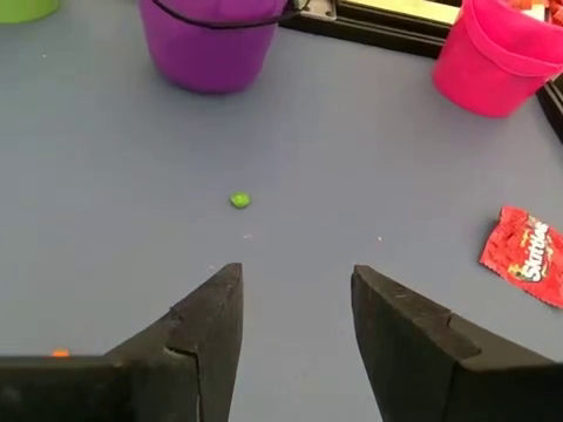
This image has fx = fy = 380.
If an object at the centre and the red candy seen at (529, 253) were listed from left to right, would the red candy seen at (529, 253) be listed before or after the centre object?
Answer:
after
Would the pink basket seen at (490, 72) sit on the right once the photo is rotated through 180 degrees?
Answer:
no
